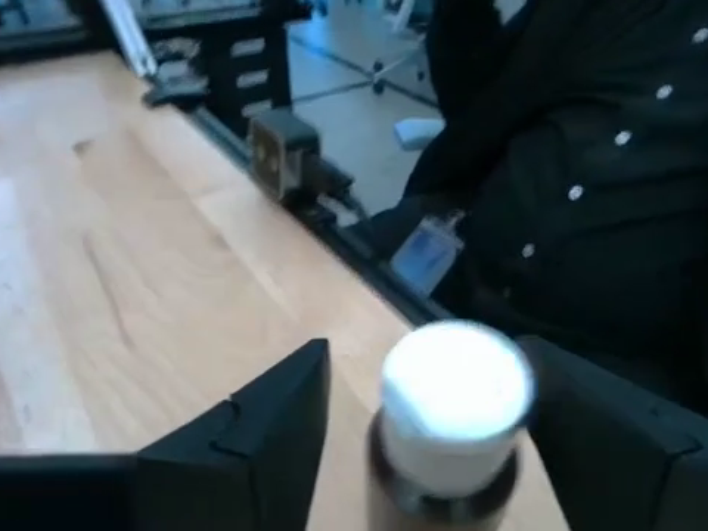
Which one's nearer, the white-capped bottle at pixel <455, 406> or pixel <52, 344>? Reply in plain English. Answer: From the camera's viewpoint, the closer of the white-capped bottle at pixel <455, 406> and pixel <52, 344> is the white-capped bottle at pixel <455, 406>.
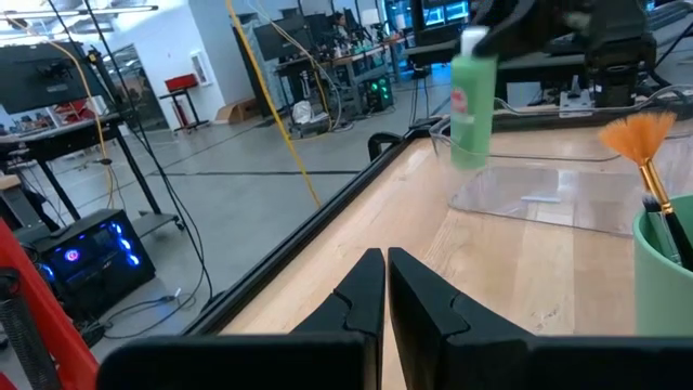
Which one's nearer, pixel <618, 113> or the bottle at pixel <470, 96>? Reply in plain English. Answer: From the camera's viewpoint, the closer of pixel <618, 113> and the bottle at pixel <470, 96> is the bottle at pixel <470, 96>.
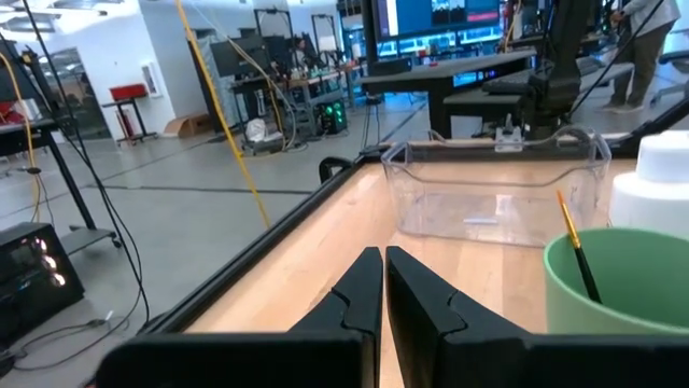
Which one's nearer, the white bottle at pixel <655, 180> or pixel <126, 317>? Reply in plain English. Answer: From the camera's viewpoint, the closer of the white bottle at pixel <655, 180> and pixel <126, 317> is the white bottle at pixel <655, 180>.
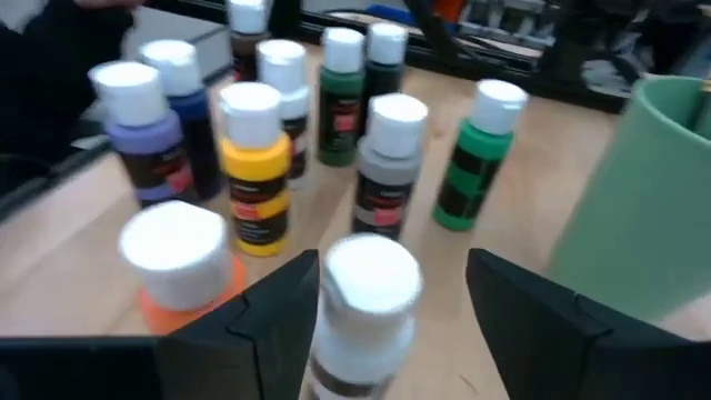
Which one's nearer, the orange white-capped bottle at pixel <178, 261> or pixel <304, 232>? Reply in plain English. Answer: From the camera's viewpoint, the closer of the orange white-capped bottle at pixel <178, 261> and pixel <304, 232> is the orange white-capped bottle at pixel <178, 261>.
